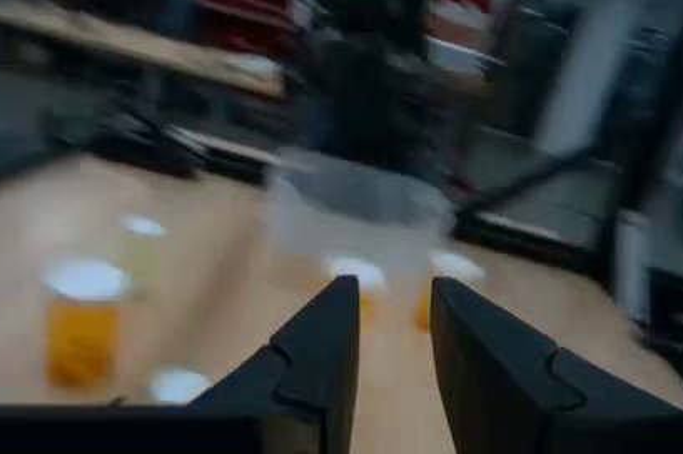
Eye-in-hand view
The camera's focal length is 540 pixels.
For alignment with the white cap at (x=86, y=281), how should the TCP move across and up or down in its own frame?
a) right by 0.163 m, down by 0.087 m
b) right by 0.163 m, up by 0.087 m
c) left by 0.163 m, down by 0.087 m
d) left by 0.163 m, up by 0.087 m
c) left by 0.163 m, down by 0.087 m
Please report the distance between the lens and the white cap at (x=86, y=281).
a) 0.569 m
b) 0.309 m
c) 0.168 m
b) 0.309 m
